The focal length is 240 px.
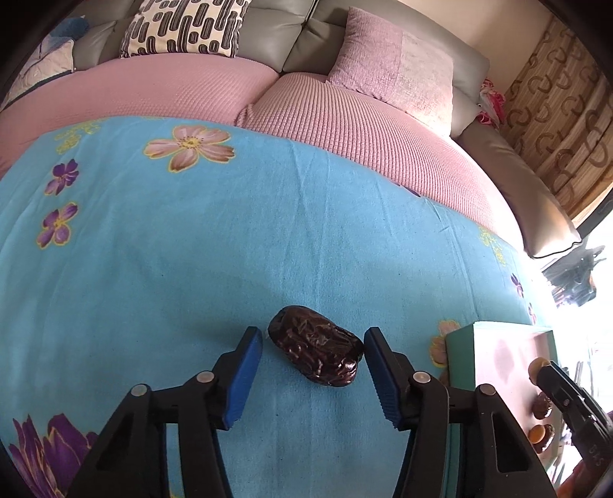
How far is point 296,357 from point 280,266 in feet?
0.208

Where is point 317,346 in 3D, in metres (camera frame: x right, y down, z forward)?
(0.003, 0.035, 0.104)

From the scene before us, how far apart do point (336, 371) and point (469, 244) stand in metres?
0.268

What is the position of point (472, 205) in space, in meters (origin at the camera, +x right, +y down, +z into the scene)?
(0.308, -0.122, 0.359)

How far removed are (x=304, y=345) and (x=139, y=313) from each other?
9.2 centimetres

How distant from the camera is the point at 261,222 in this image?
161mm

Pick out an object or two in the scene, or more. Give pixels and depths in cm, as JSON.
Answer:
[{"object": "date", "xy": [316, 356], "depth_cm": 10.2}]

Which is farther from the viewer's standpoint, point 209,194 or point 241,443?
point 209,194

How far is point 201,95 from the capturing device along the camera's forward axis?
0.261 meters

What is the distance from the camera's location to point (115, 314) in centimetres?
9.6

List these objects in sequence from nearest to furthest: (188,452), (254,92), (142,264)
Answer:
(188,452)
(142,264)
(254,92)

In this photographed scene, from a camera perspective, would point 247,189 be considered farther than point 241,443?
Yes

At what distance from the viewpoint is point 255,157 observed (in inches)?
7.67

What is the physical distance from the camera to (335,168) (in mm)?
225

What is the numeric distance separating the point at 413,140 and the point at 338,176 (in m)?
0.286

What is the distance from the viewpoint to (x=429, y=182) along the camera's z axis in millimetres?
325

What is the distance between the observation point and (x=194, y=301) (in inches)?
4.69

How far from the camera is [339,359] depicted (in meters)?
0.100
